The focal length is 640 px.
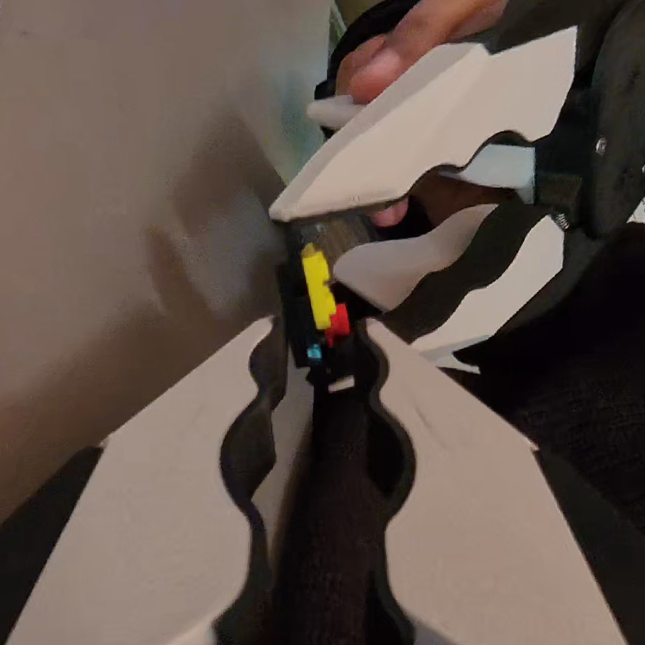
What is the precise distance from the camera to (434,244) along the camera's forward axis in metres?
0.212

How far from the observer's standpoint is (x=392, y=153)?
144 millimetres

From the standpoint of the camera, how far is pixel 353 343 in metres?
0.146

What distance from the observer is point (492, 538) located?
78 mm

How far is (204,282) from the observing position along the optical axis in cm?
23.8

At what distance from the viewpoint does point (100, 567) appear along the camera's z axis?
0.241 feet

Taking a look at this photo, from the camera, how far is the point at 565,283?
0.220 meters
